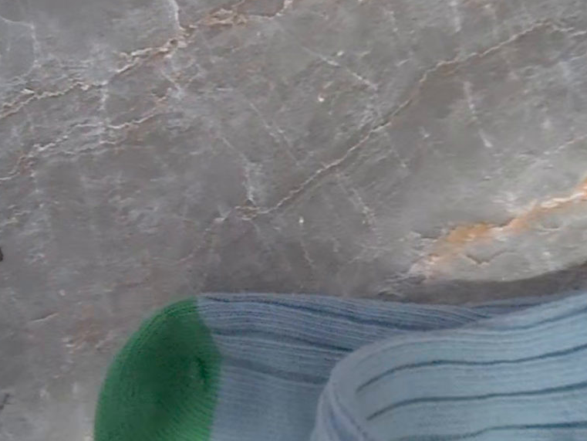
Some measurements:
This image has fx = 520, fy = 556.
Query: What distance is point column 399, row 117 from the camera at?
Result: 0.176 m, roughly.
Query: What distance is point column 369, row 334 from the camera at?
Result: 0.167 m, roughly.
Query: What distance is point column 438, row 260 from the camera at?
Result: 0.169 m, roughly.
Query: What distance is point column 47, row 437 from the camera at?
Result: 0.194 m, roughly.
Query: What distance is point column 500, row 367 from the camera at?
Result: 0.154 m, roughly.
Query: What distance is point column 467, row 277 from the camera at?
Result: 0.167 m, roughly.
